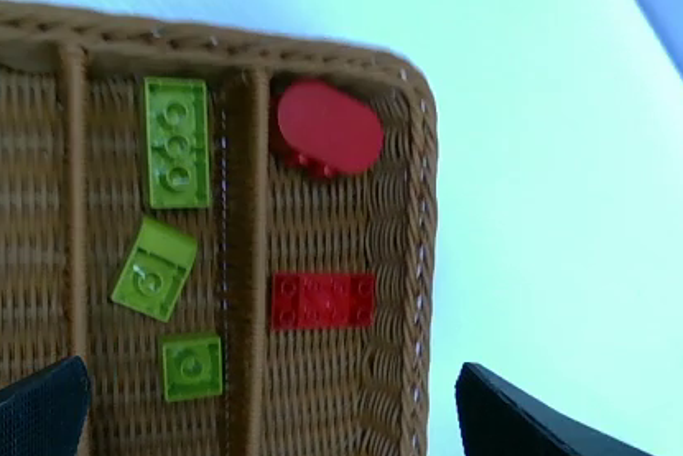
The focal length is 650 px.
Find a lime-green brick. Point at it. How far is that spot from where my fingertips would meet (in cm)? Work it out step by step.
Where the fingertips would meet: pixel (269, 370), depth ~ 14.9 cm
Lime-green brick: pixel (157, 269), depth ~ 34.2 cm
Forward = object depth - fingertip depth = 34.2 - 14.9 = 19.3 cm
Right of the fingertips ~ -6.7 cm
Down from the fingertips ~ -3.1 cm
Total distance = sqrt(forward**2 + right**2 + down**2) = sqrt(19.3**2 + (-6.7)**2 + (-3.1)**2) = 20.7 cm
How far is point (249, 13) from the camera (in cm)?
36.9
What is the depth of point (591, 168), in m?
0.475
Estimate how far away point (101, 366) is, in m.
0.353
